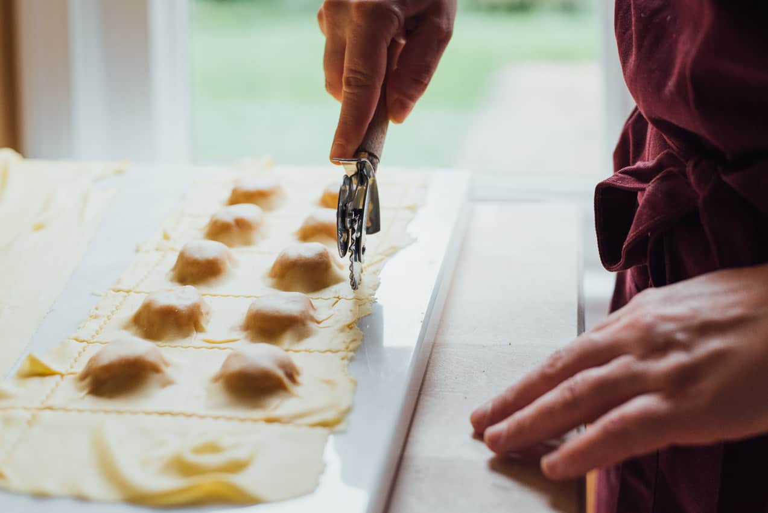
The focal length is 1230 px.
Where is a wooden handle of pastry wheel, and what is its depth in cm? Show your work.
Pixel: (376, 132)
Endpoints: (374, 168), (383, 88)
Size in the image = √((383 − 374)² + (168 − 88)²) = 81 px
Real size ≈ 4.7 cm
Distance = focal length × real size ÷ size in the image = 1230 × 4.7 ÷ 81 = 71.4 cm
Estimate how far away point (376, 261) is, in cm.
75.4
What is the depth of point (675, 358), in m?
0.540
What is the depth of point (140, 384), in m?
0.614
